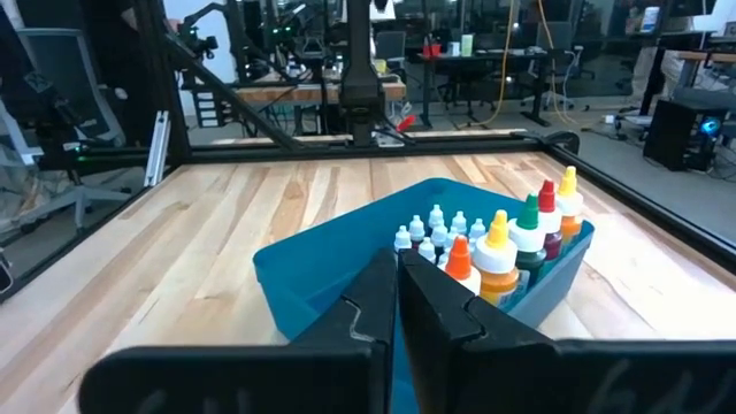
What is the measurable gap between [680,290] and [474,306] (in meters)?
0.403

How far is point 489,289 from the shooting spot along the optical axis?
25.4 cm

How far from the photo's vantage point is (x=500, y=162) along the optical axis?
0.704 meters

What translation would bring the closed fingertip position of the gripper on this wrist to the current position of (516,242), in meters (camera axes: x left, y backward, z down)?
(-0.098, -0.164, 0.006)

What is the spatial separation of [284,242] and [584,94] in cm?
441.4

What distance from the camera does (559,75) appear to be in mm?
3590

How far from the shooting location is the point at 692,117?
2.534m

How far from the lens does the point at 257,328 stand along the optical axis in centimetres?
31.2

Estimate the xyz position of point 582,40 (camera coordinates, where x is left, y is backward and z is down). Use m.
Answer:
(-2.121, -3.679, -1.662)

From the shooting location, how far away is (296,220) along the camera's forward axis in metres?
0.514

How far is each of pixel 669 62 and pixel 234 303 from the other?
432.2 centimetres

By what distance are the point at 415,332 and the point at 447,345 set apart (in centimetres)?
2.0

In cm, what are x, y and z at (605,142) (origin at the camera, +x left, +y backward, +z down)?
(-218.3, -342.4, -61.1)

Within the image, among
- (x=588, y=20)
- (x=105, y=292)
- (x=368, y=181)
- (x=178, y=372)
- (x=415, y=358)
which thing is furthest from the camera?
(x=588, y=20)

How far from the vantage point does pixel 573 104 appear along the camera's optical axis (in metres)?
3.943

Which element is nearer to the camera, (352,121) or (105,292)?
(105,292)

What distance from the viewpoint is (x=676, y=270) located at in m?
0.385

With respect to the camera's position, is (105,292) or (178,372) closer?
(178,372)

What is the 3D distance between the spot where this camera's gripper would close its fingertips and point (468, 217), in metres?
0.337

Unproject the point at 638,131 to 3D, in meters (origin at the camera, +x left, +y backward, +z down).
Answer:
(-2.451, -3.363, -0.695)

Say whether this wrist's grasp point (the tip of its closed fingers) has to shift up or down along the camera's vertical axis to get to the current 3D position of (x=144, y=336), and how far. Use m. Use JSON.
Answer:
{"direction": "down", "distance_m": 0.089}

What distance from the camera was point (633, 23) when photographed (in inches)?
141.63

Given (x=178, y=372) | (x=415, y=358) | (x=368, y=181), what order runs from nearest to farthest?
1. (x=178, y=372)
2. (x=415, y=358)
3. (x=368, y=181)

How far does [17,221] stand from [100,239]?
102.67 inches

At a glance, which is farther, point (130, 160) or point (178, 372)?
point (130, 160)

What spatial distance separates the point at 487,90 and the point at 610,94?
4.609 feet

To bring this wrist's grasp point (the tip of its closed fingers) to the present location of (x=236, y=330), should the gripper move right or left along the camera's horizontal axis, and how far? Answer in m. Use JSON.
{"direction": "left", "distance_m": 0.121}
